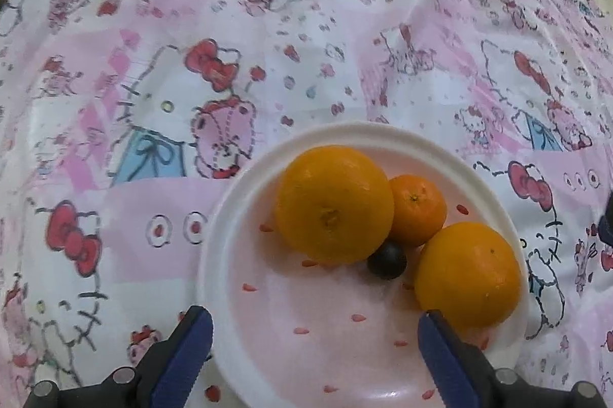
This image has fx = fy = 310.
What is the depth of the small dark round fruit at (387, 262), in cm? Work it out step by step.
Actual size ≈ 2.1 cm
Endpoints: (375, 275), (402, 248)
Size in pixels = √((402 − 375)² + (275 − 248)²) = 38 px
Depth = focal length × actual size / size in pixels = 310 × 2.1 / 38 = 17.1 cm
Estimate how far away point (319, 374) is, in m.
0.158
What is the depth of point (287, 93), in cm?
20.1
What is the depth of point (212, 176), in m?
0.181
